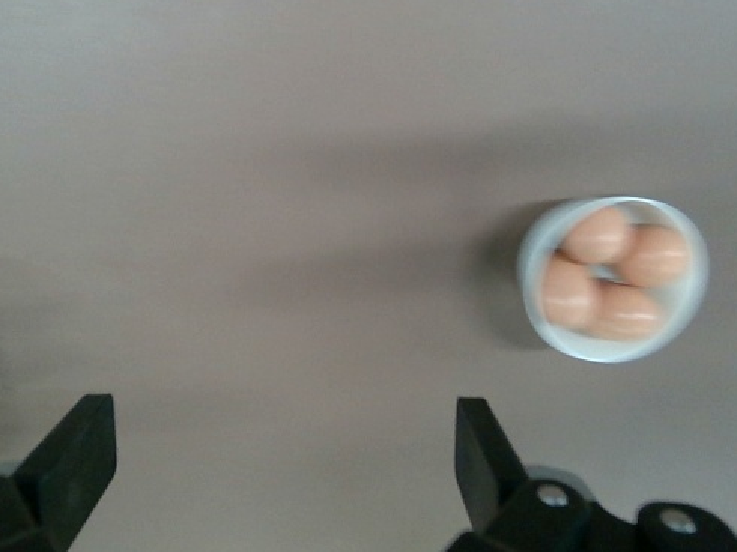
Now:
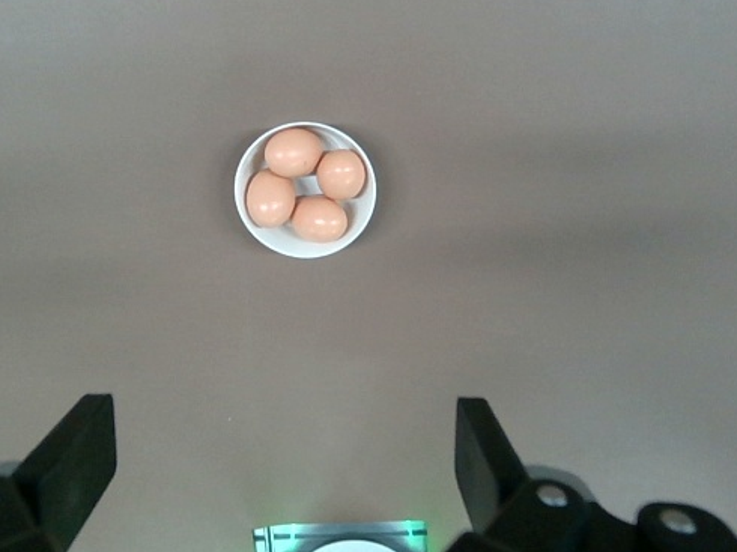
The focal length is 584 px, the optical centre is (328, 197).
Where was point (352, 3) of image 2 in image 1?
[655, 48]
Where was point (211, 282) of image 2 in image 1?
[457, 393]
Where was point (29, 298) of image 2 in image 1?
[222, 432]
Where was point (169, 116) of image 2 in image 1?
[424, 193]
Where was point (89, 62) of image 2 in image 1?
[328, 128]
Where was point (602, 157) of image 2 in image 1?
out of view
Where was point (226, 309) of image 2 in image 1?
hidden
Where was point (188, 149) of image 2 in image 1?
[444, 232]
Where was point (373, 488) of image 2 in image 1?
out of view
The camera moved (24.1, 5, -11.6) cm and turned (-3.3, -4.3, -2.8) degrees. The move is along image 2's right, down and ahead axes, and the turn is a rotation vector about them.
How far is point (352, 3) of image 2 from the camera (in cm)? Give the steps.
Match in image 1: (655, 48)
Lens distortion: small
With the camera's turn undone = (655, 48) rotated by (3.3, 4.3, 2.8) degrees = (730, 22)
Disparity in x = 730 - 352 = 378 px
Pixels from centre = 730 - 328 = 402 px
Depth = (focal length · move right - pixels from centre · move ahead) / disparity = (584 · 24.1 - 402 · (-11.6)) / 378 = (14074.4 - (-4663.2)) / 378 = 18737.6 / 378 = 49.6 cm
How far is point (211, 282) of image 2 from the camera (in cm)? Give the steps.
Match in image 1: (457, 393)
Lens distortion: small
With the camera's turn undone = (457, 393) rotated by (3.3, 4.3, 2.8) degrees = (492, 367)
Disparity in x = 492 - 211 = 281 px
Pixels from centre = 492 - 328 = 164 px
Depth = (focal length · move right - pixels from centre · move ahead) / disparity = (584 · 24.1 - 164 · (-11.6)) / 281 = (14074.4 - (-1902.4)) / 281 = 15976.8 / 281 = 56.9 cm
